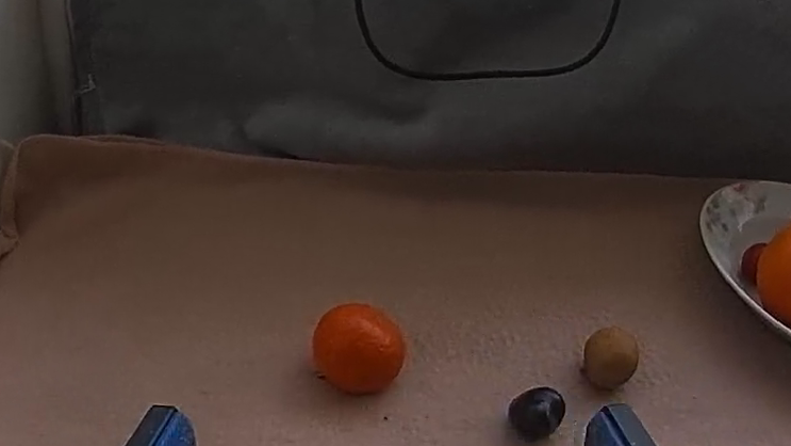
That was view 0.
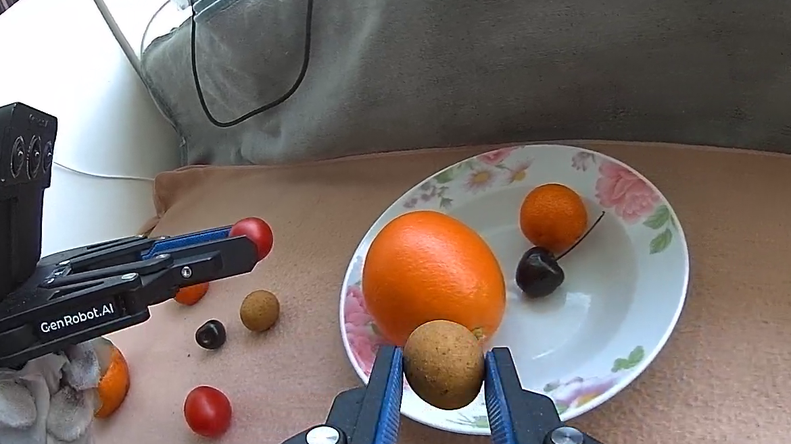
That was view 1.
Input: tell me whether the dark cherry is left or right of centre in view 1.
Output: right
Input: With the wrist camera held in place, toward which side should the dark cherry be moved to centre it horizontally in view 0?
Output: left
